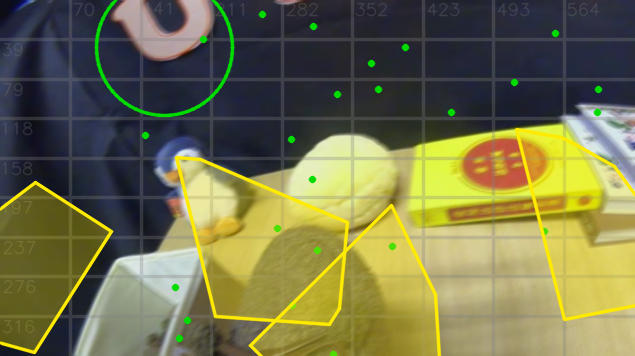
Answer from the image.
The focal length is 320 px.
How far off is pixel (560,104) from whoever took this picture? 48.6 cm.
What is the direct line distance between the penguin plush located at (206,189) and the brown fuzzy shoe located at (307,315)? 49.9 cm.
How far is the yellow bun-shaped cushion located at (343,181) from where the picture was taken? 43.6 cm.
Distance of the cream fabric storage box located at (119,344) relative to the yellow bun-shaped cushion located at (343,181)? 41.0 cm.
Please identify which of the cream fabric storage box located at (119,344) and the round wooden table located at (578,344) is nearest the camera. The round wooden table.
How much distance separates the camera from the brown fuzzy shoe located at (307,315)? 12.9 cm.
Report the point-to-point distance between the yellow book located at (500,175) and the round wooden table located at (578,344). 27.7 cm.
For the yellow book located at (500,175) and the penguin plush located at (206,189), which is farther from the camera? The penguin plush.
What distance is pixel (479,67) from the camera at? 51.8 cm.
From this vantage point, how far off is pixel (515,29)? 43.9 cm.
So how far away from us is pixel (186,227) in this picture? 69.9 cm.
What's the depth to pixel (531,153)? 40.0 cm.
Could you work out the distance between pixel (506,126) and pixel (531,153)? 19.6 cm.
